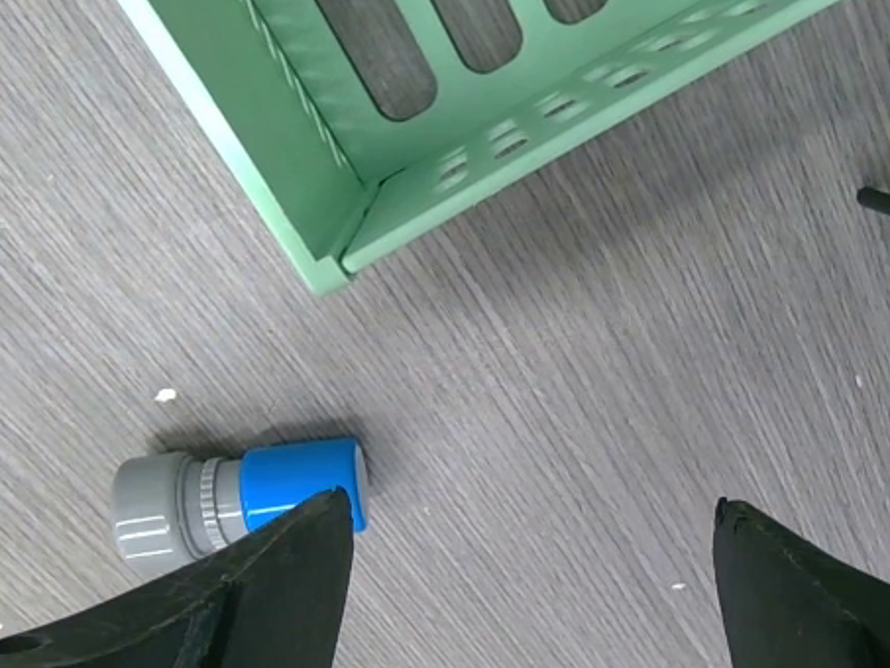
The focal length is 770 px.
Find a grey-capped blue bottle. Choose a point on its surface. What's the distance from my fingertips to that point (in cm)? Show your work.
Where the fingertips would meet: at (530, 514), depth: about 14.9 cm
Grey-capped blue bottle: at (181, 509), depth: about 20.0 cm
Ahead = object depth - fingertip depth = 20.0 - 14.9 = 5.1 cm
Right of the fingertips: about -9.2 cm
Down from the fingertips: about 0.5 cm
Total distance = sqrt(ahead^2 + right^2 + down^2) = sqrt(5.1^2 + (-9.2)^2 + 0.5^2) = 10.5 cm
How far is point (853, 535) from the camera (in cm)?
26.4
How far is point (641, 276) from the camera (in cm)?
21.6
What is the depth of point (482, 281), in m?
0.212
